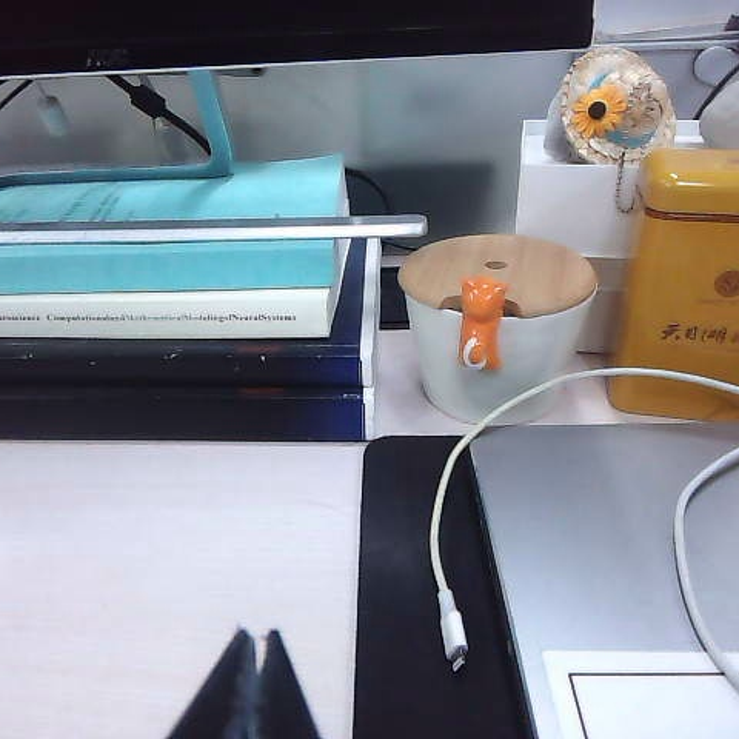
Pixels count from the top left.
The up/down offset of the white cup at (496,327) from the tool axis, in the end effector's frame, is 3.1 inches down.
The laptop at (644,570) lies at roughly 10.5 inches from the camera.
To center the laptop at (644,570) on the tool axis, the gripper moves 4.9 inches right and 4.8 inches down.
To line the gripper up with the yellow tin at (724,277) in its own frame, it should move 7.8 inches right and 2.4 inches down.
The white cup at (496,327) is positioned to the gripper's right.
